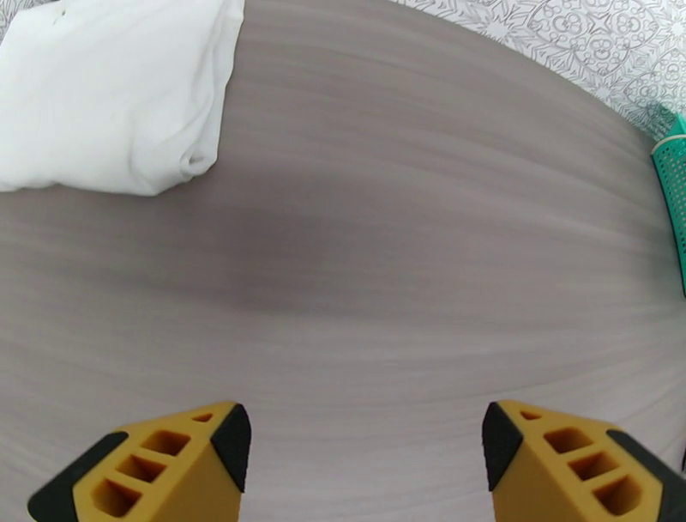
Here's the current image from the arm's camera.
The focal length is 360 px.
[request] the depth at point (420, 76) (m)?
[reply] 0.317 m.
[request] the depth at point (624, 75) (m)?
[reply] 0.390 m.
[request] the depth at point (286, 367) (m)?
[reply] 0.202 m.
